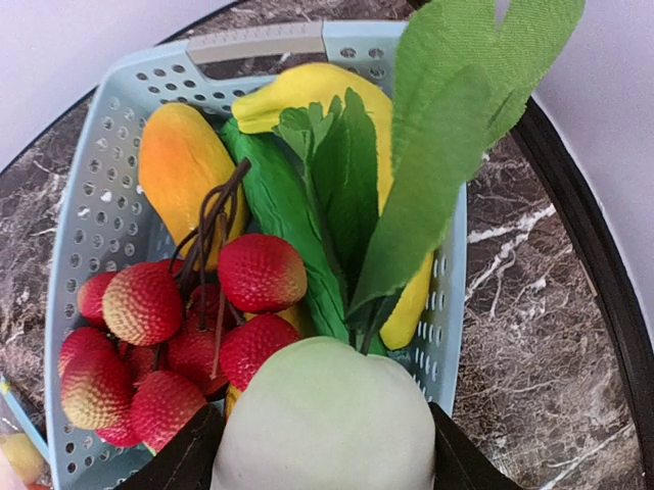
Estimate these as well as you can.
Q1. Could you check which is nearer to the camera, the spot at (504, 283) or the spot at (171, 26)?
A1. That's the spot at (504, 283).

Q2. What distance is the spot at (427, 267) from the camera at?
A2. Its depth is about 14.4 cm.

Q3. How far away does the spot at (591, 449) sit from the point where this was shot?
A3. 16.4 cm or so.

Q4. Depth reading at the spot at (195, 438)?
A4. Roughly 7.2 cm.

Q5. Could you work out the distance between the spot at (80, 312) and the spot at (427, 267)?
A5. Looks like 19.4 cm.

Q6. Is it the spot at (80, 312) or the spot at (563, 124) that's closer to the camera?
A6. The closer one is the spot at (80, 312).

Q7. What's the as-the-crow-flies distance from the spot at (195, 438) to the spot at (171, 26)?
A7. Around 38.0 cm.

